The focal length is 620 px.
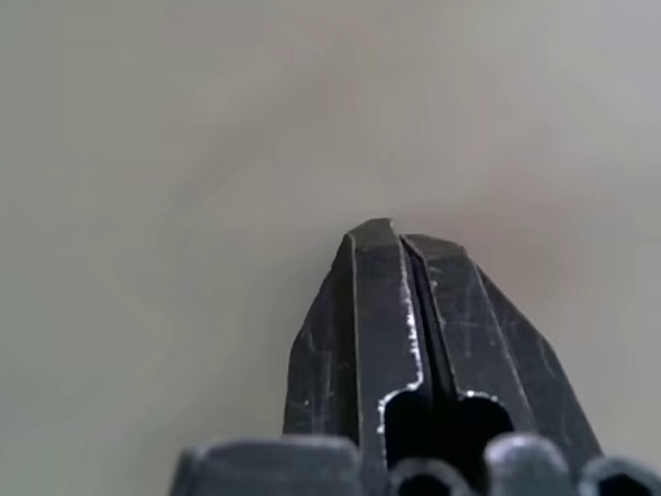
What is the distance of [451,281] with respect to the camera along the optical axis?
2.95 inches

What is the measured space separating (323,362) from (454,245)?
0.03m

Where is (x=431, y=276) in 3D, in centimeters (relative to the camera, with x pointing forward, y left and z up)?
(7.6, -1.2, -0.4)

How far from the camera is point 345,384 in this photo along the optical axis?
64 millimetres

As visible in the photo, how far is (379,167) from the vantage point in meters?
0.10

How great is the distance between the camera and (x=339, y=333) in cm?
7.0

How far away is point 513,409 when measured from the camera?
6.1 centimetres

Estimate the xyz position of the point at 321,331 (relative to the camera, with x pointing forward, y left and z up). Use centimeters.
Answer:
(7.1, 0.1, -1.0)

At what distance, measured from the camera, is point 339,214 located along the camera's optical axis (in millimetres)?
102

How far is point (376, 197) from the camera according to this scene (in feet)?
0.34

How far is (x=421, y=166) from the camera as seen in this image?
0.337 ft

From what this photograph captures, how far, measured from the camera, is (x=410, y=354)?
65mm

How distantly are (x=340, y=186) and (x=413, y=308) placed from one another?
36mm

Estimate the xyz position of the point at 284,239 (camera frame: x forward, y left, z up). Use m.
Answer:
(0.101, 0.007, 0.001)
